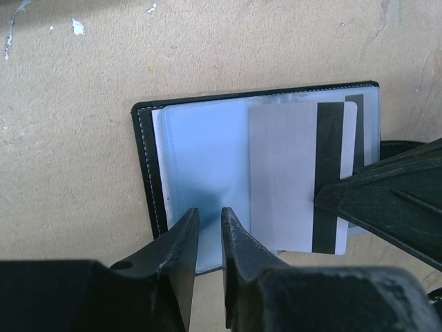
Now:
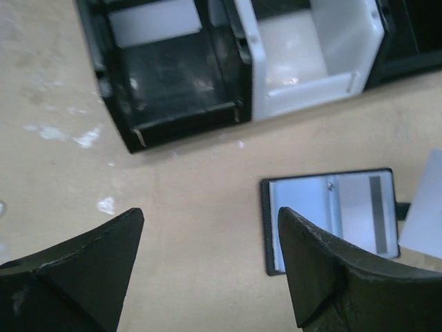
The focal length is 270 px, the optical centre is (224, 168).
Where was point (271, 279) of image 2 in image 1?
hidden
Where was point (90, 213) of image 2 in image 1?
out of view
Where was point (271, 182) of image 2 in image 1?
[156, 110]
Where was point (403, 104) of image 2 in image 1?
out of view
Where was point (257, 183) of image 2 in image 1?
[127, 115]
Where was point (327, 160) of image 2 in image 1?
[267, 62]
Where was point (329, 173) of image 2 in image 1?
[271, 88]
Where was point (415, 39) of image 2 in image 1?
out of view
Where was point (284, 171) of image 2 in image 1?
[182, 86]
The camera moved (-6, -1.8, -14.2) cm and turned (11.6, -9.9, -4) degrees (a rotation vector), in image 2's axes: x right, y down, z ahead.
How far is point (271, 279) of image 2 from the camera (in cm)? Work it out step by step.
Match in image 1: hidden, so can't triangulate
Depth by eye ≈ 28.9 cm
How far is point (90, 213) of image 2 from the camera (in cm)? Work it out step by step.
Match in image 1: out of view, so can't triangulate
Depth by eye ≈ 26.6 cm
